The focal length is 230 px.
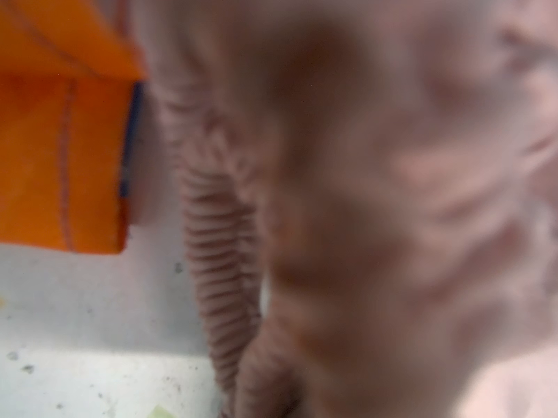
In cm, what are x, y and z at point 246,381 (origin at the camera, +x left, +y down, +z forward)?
(1.0, 4.8, 6.6)

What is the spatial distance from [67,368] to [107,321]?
2.4 cm

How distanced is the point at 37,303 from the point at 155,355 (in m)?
0.04

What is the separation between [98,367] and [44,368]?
0.02 m

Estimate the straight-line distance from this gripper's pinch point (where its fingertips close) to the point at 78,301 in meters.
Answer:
0.07

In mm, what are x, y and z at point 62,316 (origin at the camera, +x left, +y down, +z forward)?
(70, 33, 75)

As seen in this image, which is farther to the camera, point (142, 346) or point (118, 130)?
point (142, 346)

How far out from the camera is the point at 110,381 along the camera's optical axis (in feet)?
0.28

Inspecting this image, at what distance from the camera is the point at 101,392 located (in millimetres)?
86

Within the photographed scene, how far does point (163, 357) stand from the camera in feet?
0.28

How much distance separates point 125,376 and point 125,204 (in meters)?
0.07

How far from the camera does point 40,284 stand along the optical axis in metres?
0.07

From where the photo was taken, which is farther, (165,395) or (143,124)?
(165,395)

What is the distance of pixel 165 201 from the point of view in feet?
0.23

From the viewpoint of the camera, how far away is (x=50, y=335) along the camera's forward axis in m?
0.08

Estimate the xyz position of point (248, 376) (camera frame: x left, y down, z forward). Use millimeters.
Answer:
(9, 46, 66)

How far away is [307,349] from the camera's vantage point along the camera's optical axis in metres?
0.06

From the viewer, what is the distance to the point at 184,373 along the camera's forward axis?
0.294 feet

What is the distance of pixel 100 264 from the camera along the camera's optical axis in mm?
72

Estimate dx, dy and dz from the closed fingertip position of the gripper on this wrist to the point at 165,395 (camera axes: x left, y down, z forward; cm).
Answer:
(4.7, 1.4, 0.1)

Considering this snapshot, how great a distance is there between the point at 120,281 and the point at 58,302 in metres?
0.02

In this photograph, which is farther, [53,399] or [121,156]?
[53,399]

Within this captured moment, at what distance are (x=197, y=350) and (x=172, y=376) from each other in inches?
0.63
